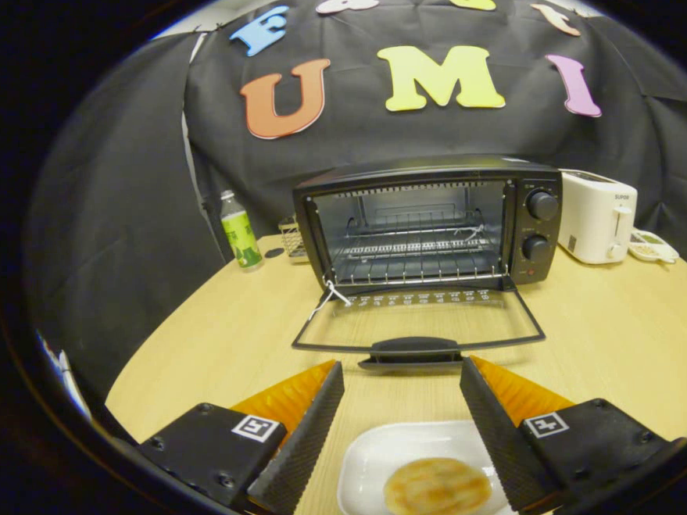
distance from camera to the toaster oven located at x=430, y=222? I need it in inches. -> 18.9 in.
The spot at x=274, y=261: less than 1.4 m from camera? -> yes
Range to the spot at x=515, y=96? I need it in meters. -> Roughly 0.455 m.
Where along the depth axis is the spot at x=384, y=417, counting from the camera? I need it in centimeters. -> I'd say 18.7 cm.
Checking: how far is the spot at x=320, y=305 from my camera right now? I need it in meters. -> Looks like 0.322 m.
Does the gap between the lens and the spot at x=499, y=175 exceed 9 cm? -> yes
